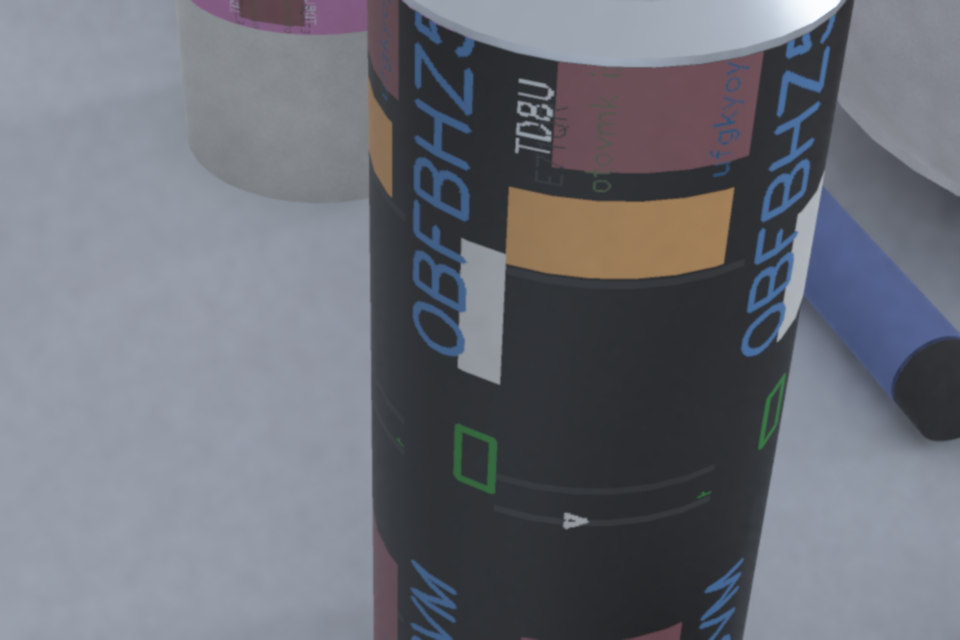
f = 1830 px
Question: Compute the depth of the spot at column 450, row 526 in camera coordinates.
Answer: 8.8 in

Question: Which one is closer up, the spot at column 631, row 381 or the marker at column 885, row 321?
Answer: the spot at column 631, row 381

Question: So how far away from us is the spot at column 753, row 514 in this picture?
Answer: 9.2 in

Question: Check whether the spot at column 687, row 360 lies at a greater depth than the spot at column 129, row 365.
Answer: nope

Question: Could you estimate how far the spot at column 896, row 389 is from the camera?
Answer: 12.9 in

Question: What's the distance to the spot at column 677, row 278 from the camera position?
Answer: 7.7 in

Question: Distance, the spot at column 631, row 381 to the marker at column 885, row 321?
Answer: 5.6 in

